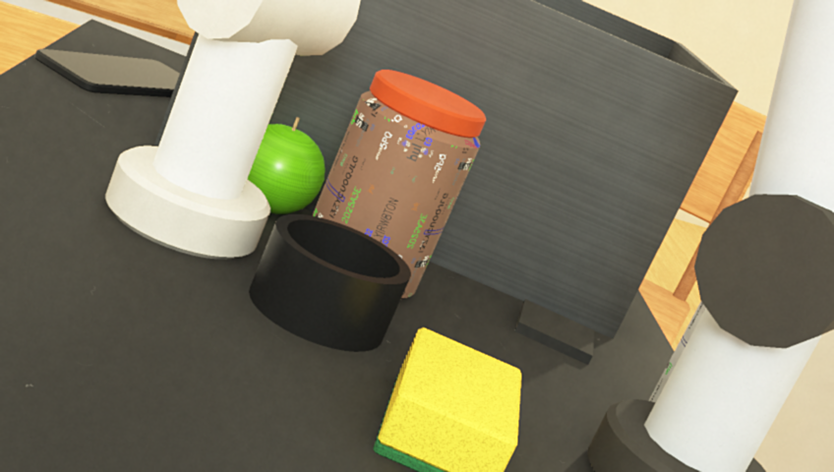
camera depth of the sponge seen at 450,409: 60 cm
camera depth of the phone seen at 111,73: 104 cm
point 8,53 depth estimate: 232 cm
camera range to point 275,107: 92 cm
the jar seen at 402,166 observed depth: 78 cm
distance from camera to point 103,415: 54 cm
